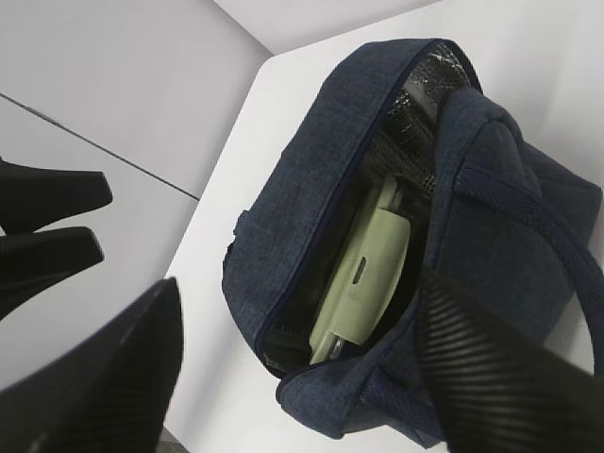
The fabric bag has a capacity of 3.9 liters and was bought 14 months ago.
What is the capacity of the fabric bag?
The fabric bag has a capacity of 3.9 liters.
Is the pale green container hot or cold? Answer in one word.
Unknown
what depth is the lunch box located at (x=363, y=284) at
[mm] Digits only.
298
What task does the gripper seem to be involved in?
Packing or unpacking a bag
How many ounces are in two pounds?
32 ounces
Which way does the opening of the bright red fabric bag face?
The fabric bag is dark blue, not bright red, and its opening faces up toward the camera.
